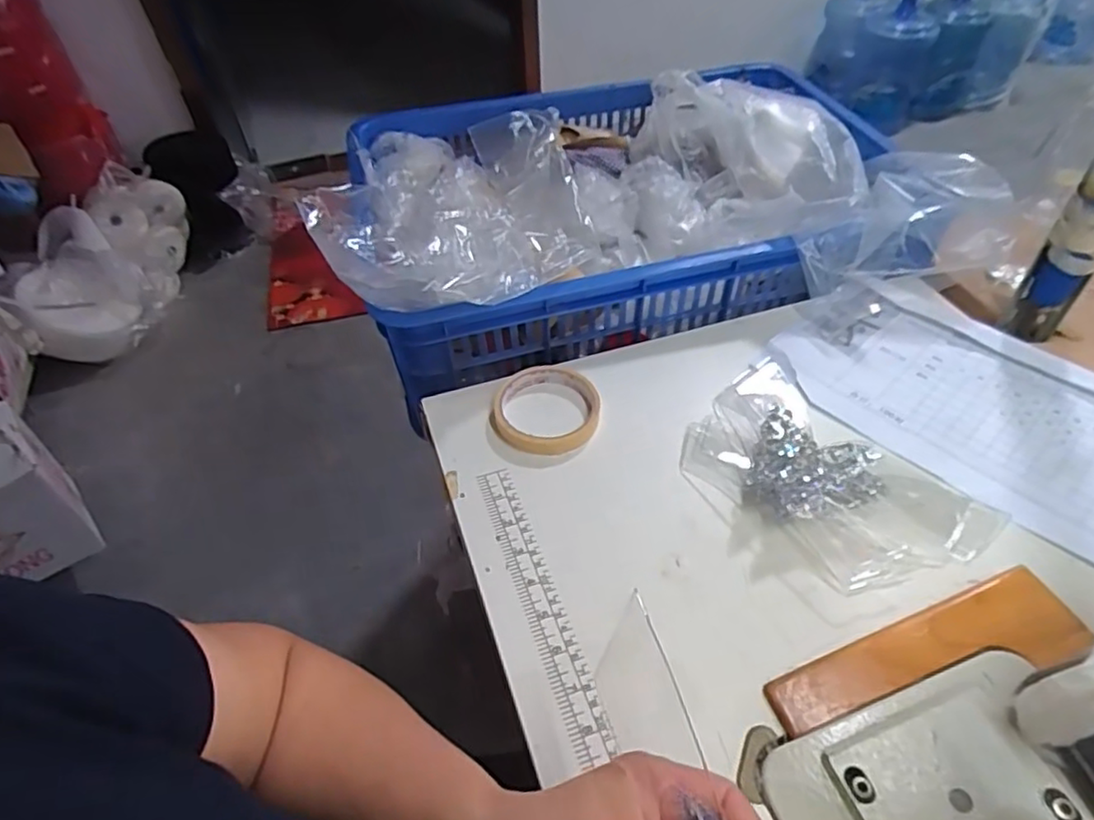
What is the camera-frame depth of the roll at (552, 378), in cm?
55.1
